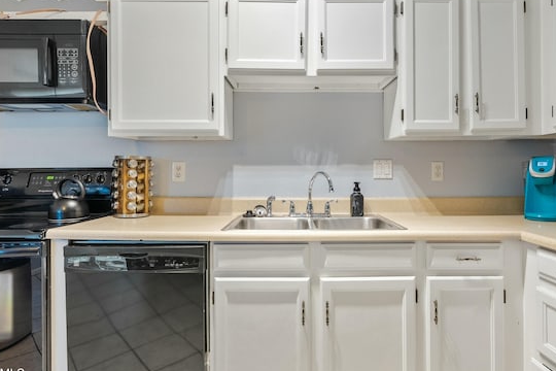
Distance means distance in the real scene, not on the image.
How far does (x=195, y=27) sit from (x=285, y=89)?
0.60 m

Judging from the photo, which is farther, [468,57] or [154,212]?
[154,212]

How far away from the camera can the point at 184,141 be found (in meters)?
1.98

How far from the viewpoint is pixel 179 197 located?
6.51 ft

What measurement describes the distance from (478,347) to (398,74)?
1.29 m

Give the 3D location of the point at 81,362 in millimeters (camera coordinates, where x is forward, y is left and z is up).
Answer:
(1420, 836, -751)

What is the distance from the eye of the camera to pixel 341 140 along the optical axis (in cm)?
196

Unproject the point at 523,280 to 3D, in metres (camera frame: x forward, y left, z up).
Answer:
(1.38, -1.04, -0.40)

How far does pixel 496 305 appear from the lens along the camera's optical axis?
1.39 meters

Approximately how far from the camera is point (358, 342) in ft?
4.57

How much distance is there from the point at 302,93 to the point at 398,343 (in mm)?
1390

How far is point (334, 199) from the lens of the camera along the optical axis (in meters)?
1.95

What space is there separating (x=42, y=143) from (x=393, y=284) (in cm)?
215

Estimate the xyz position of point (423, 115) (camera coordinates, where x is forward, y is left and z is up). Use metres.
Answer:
(1.63, -0.74, 0.35)

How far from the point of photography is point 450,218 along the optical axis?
68.7 inches

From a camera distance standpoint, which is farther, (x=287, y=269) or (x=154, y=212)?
(x=154, y=212)

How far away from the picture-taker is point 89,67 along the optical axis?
1619 millimetres

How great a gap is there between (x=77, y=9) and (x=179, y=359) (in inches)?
81.8

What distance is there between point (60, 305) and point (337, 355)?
1.20 meters

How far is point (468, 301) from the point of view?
1.39 meters

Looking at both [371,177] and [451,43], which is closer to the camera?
[451,43]
